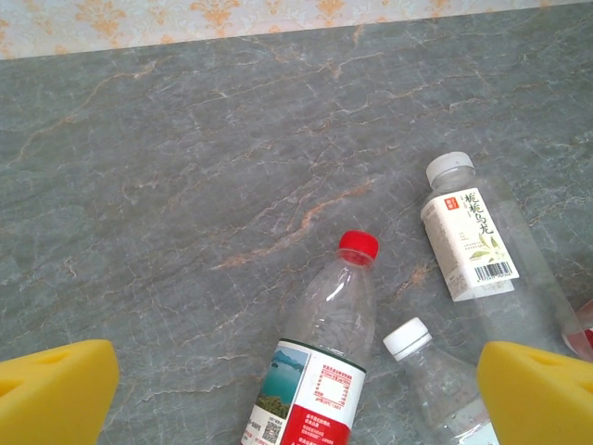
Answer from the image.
<question>From the jaws, how far left or right is the white-capped bottle @ (x=495, y=269)?</question>
<answer>Right: 0.148 metres</answer>
<question>Along the approach axis, how far is the white-capped bottle @ (x=495, y=269) ahead of the jaws?</question>
<answer>0.162 metres</answer>
